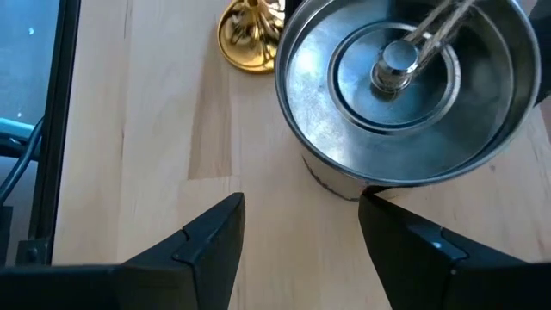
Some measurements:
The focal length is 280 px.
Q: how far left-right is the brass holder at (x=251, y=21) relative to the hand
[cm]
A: 3.0 centimeters left
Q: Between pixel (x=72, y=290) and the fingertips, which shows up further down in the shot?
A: pixel (x=72, y=290)
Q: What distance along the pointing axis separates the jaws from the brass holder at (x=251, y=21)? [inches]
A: ~4.2 inches
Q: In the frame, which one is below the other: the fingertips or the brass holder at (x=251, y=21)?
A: the fingertips
